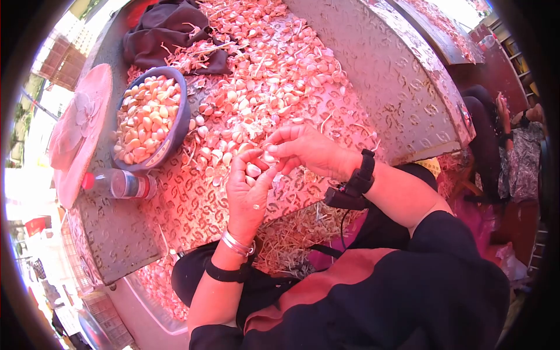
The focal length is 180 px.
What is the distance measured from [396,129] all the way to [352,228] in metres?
0.465

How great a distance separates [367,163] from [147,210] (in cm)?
53.6

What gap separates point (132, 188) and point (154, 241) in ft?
0.588

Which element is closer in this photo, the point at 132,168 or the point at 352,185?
the point at 352,185

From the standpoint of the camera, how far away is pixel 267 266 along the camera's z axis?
0.721 meters

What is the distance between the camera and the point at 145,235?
0.373 metres

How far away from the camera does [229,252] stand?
0.772ft

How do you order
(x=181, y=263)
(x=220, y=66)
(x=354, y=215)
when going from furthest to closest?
(x=354, y=215) > (x=220, y=66) > (x=181, y=263)

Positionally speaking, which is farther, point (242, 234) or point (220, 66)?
point (220, 66)

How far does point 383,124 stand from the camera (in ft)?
1.139

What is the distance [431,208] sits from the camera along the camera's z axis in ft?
0.670

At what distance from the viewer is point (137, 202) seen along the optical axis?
386 mm

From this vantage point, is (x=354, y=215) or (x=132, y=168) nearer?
(x=132, y=168)

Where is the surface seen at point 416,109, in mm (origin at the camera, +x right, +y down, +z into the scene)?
(244, -129, 230)

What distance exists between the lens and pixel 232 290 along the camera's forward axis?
242 mm

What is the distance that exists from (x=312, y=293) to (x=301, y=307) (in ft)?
0.128

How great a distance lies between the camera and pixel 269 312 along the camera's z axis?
282 mm

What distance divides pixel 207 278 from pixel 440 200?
39.0cm

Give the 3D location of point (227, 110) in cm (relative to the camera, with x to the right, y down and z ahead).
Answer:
(-12.3, -17.1, 39.6)

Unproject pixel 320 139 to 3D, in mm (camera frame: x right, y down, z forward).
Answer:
(60, -60, 248)

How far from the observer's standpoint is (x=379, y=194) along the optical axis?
0.796ft

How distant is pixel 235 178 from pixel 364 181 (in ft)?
0.614

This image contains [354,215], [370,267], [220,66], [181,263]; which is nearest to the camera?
[370,267]
